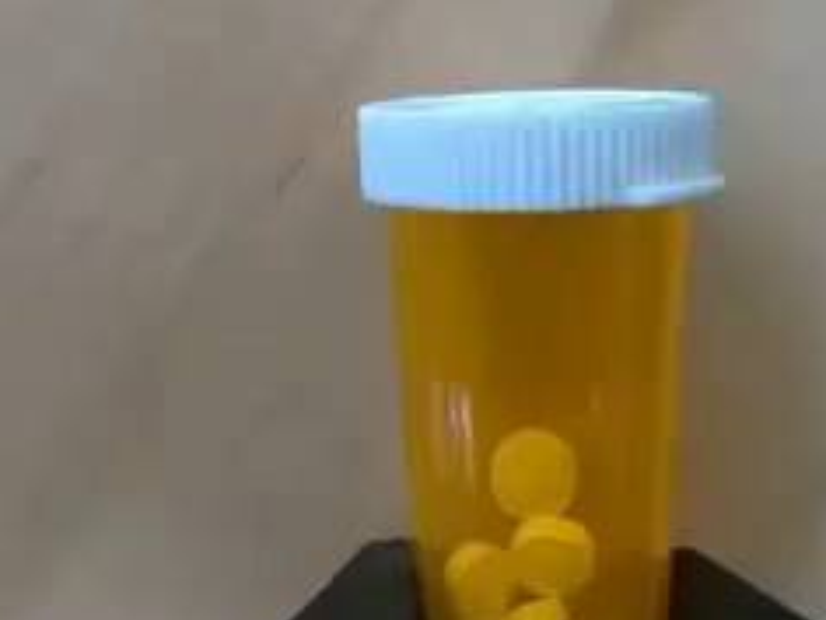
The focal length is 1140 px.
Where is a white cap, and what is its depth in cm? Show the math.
Pixel: (519, 148)
Edges: (362, 152), (712, 152)
Apparent span = 712 - 362 = 350 px
True span: about 2.5 cm
Distance from the camera = focal length * true span / apparent span = 1140 * 2.5 / 350 = 8.1 cm
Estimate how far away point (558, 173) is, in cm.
7.5
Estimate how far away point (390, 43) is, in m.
0.097
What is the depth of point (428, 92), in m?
0.098
